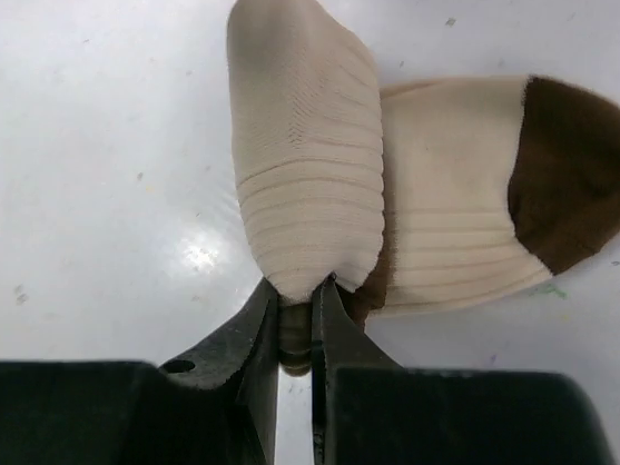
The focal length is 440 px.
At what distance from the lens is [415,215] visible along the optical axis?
5.81 inches

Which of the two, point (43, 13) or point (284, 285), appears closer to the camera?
point (284, 285)

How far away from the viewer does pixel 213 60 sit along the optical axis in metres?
0.191

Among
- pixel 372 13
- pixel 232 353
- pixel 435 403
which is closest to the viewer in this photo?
pixel 435 403

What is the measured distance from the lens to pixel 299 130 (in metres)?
0.122

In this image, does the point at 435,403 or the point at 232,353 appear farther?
the point at 232,353

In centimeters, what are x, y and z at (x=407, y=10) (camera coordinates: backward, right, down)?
(-16.6, 3.8, -8.5)

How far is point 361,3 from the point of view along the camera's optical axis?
0.172 meters

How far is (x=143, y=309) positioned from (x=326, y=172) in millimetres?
111

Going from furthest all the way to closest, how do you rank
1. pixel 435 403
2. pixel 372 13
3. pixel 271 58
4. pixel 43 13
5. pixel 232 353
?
1. pixel 43 13
2. pixel 372 13
3. pixel 271 58
4. pixel 232 353
5. pixel 435 403

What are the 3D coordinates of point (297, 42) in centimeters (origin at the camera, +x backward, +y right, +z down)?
(-11.9, -0.3, -5.2)

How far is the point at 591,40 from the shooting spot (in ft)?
0.475

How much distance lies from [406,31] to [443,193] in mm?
67

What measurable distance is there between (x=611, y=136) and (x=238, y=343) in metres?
0.122

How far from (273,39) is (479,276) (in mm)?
95

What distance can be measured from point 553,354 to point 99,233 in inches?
7.44

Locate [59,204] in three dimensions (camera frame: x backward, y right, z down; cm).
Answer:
(-20.9, -12.0, -1.4)

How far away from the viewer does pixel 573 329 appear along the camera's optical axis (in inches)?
5.41

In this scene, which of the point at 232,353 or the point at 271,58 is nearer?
the point at 232,353

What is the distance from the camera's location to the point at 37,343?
205mm

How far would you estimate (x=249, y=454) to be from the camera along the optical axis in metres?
0.068

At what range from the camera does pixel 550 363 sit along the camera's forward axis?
0.138 meters

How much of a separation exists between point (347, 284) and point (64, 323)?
0.470ft
